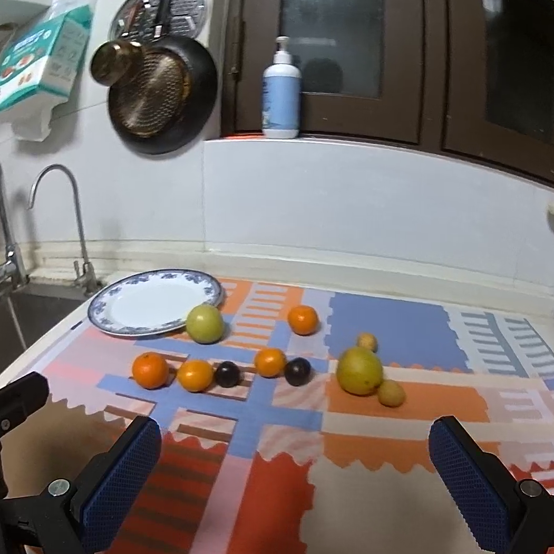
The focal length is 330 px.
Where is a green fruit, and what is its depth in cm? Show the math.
Position in the image: (359, 376)
Opposite edges: (337, 365), (383, 377)
Span in pixels = √((383 − 337)² + (377 − 365)²) = 48 px
True span ≈ 4.7 cm
Distance from the camera = focal length × true span / span in pixels = 330 × 4.7 / 48 = 32.3 cm
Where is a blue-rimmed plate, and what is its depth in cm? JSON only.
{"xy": [145, 304], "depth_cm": 47.6}
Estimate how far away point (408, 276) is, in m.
0.53
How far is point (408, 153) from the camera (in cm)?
44.3
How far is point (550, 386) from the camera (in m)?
0.34
